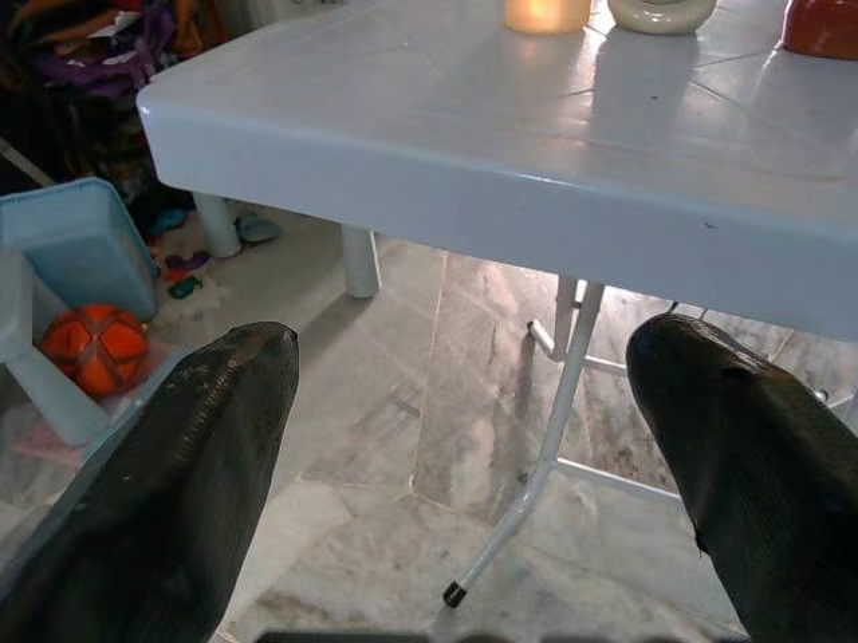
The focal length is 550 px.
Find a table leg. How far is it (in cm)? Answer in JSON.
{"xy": [358, 241], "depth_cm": 122.3}
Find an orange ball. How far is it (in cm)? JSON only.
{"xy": [97, 342], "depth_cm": 100.8}
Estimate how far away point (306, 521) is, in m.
0.917
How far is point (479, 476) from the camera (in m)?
0.961
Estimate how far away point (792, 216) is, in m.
0.179
